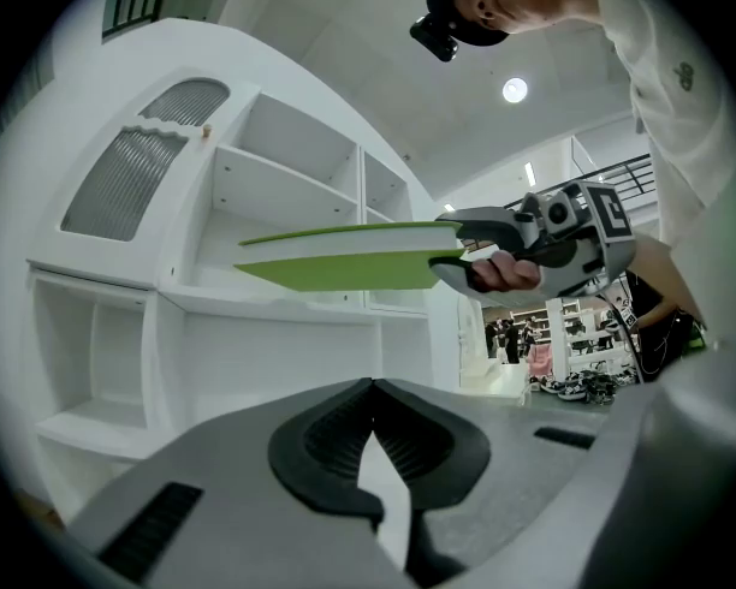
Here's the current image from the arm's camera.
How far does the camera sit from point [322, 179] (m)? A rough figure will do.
0.70 meters

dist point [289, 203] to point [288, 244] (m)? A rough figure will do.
0.42 meters

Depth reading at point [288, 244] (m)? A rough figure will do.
0.17 meters

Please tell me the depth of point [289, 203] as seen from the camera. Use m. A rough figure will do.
0.49 meters

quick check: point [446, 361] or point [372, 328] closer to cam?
Point [372, 328]

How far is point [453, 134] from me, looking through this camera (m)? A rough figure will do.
3.19 meters

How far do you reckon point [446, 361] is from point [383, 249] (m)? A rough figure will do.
1.23 meters

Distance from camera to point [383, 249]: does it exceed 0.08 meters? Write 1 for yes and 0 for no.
1

